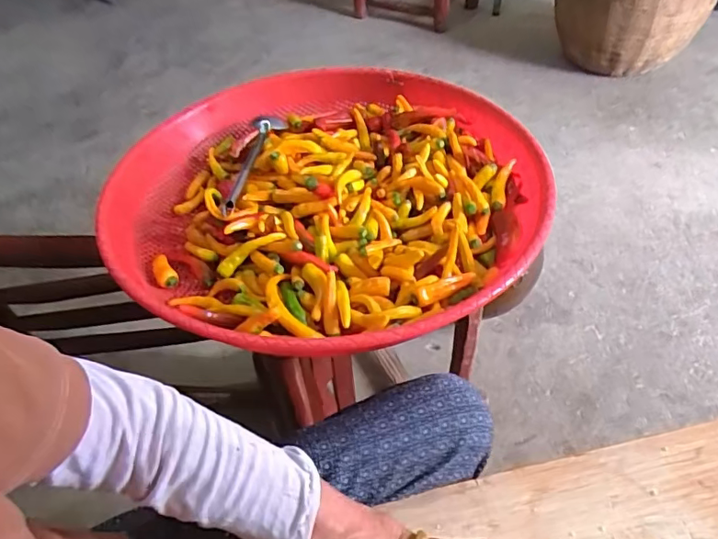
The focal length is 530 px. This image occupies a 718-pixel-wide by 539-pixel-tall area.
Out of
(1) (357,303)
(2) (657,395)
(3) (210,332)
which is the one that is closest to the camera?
(3) (210,332)

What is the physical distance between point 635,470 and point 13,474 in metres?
0.473

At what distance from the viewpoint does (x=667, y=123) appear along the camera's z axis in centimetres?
134.6

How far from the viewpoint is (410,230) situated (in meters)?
0.552

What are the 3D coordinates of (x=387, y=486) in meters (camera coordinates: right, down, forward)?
(0.024, 0.180, 0.440)

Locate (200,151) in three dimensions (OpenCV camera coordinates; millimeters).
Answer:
(-205, -152, 686)

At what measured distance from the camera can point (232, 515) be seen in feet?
1.182

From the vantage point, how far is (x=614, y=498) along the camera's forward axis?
1.487ft

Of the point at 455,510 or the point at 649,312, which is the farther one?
the point at 649,312

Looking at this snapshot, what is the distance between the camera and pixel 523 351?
93.1 cm

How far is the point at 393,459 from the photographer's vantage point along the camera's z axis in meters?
0.440

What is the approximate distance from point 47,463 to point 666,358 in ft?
3.016

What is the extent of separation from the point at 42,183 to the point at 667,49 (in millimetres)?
1711

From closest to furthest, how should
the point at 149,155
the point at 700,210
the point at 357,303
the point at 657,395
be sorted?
the point at 357,303 < the point at 149,155 < the point at 657,395 < the point at 700,210

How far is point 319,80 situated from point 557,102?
92.1cm

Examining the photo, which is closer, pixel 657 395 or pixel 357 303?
pixel 357 303

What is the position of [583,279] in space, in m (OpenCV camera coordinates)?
(0.432, 0.020, 1.022)

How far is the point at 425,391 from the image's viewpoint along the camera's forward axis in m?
0.470

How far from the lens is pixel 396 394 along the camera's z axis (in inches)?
18.85

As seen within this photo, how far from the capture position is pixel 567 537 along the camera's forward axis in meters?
0.435

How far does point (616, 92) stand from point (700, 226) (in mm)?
506

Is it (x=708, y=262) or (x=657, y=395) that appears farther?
(x=708, y=262)

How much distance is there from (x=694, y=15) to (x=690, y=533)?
1.388m
